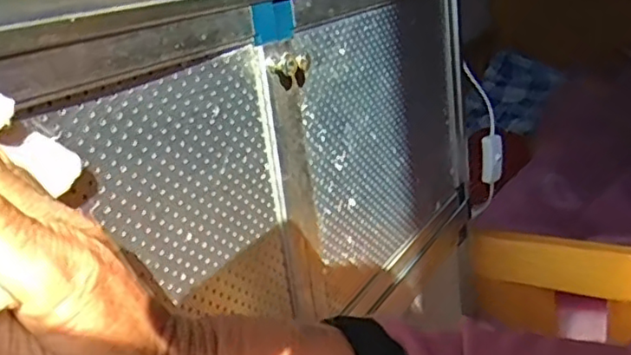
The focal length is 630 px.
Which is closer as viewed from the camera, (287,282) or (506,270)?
(287,282)

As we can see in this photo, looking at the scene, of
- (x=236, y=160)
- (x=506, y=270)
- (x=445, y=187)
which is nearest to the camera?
(x=236, y=160)

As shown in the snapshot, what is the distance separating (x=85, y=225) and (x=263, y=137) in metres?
0.202

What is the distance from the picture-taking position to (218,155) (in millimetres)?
375

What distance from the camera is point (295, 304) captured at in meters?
0.449

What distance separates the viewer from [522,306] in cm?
78.6

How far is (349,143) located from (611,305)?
427mm

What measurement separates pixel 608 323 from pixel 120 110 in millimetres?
662

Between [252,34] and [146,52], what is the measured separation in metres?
0.088

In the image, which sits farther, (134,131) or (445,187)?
(445,187)

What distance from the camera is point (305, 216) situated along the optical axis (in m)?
0.449

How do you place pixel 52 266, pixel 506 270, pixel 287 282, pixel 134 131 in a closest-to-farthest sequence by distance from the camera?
pixel 52 266
pixel 134 131
pixel 287 282
pixel 506 270

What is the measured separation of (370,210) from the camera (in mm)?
555

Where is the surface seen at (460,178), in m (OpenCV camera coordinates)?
(0.170, 0.001, 0.733)

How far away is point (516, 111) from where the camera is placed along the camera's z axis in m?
2.147

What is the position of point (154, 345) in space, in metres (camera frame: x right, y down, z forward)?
(-0.056, 0.058, 0.217)

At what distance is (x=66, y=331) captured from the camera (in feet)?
0.631

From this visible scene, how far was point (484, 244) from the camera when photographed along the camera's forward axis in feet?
2.553

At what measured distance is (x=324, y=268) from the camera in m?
0.482

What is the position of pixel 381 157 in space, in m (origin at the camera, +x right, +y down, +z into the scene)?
(0.060, -0.018, 0.567)

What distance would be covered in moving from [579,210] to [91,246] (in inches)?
49.90

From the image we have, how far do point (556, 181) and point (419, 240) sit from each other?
0.764 meters

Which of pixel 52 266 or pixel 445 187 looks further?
pixel 445 187
